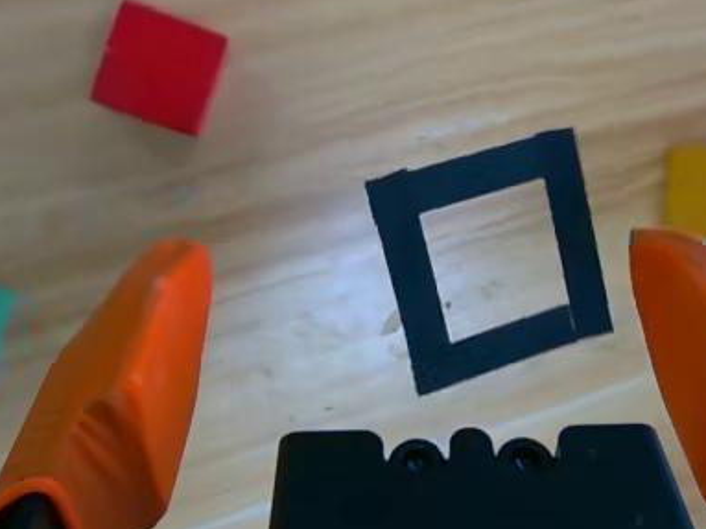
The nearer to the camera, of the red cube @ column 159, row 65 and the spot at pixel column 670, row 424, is the red cube @ column 159, row 65.
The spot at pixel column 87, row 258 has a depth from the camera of 0.307 meters.
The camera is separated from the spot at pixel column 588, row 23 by 0.327 meters.
